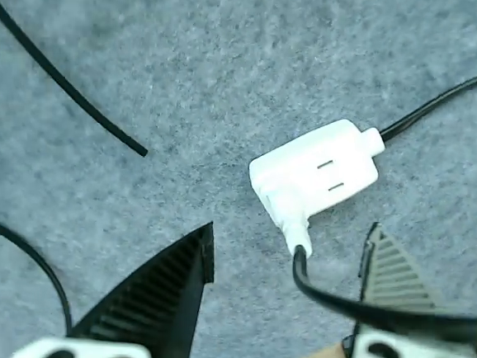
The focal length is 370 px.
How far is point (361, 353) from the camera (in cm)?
7.3
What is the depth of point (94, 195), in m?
0.18
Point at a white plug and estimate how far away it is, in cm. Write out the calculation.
Location: (325, 166)
Edges: (270, 214), (384, 148)
Apparent span = √((384 - 270)² + (214 - 148)²) = 132 px
Physical span ≈ 5.3 cm
Depth = focal length · physical span / apparent span = 370 · 5.3 / 132 = 14.9 cm
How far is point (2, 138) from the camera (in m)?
0.16
